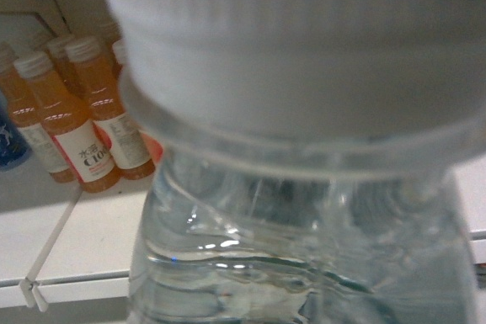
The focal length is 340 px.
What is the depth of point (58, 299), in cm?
40.6
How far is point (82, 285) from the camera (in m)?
0.390
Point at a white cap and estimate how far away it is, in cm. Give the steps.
Location: (34, 64)
Edge pixels: (17, 71), (49, 58)
Span in pixels = sqrt((49 - 17)^2 + (71 - 58)^2) = 35 px
Real span: about 4.0 cm
Depth = focal length * real span / span in pixels = 340 * 4.0 / 35 = 38.9 cm
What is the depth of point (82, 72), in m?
0.418
